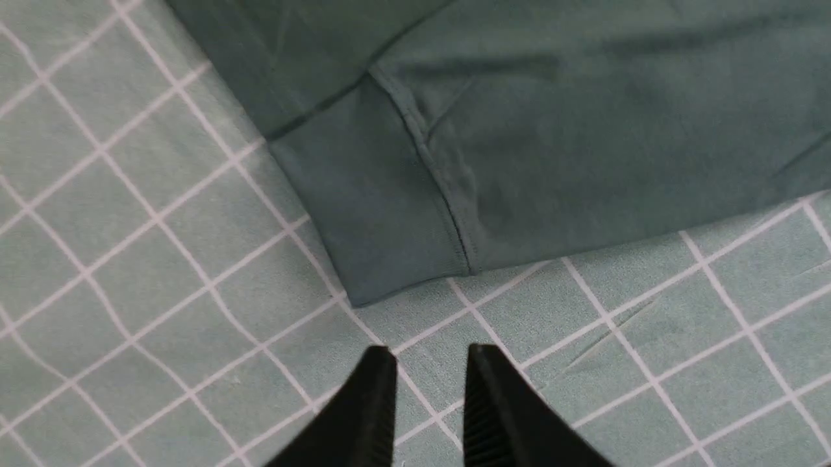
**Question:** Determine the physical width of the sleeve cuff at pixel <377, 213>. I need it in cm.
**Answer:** 5.3 centimeters

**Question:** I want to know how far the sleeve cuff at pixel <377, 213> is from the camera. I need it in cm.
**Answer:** 24.8 centimeters

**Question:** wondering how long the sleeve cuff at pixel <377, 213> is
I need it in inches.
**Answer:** 3.3 inches

